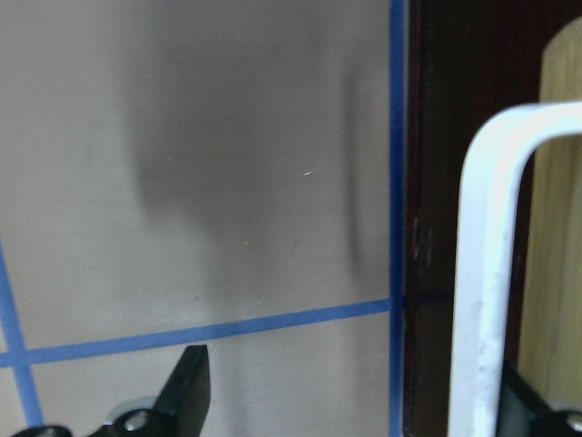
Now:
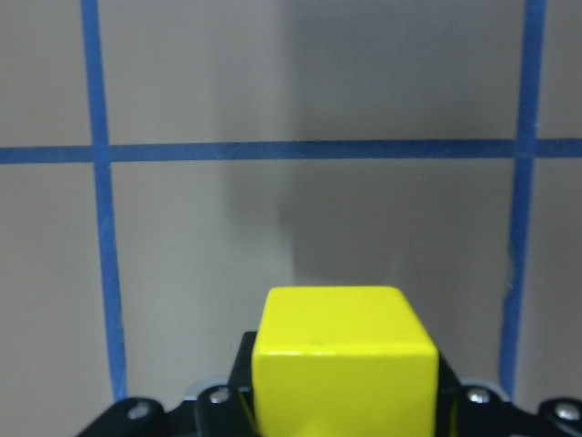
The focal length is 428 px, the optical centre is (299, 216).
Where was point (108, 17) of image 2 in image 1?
out of view
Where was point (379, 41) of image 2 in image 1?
out of view
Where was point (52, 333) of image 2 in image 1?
out of view
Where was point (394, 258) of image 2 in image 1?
out of view
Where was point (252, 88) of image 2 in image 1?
out of view
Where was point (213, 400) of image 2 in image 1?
on the gripper
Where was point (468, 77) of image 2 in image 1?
out of view
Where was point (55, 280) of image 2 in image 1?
out of view
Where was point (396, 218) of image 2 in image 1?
out of view
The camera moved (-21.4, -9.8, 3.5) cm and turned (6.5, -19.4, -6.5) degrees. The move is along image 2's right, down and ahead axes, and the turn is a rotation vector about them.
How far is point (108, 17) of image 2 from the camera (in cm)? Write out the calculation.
In image 1: out of view, so can't triangulate
Depth ≈ 22.1 cm
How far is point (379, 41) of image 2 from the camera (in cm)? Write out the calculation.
In image 1: out of view, so can't triangulate
Depth ≈ 21.3 cm
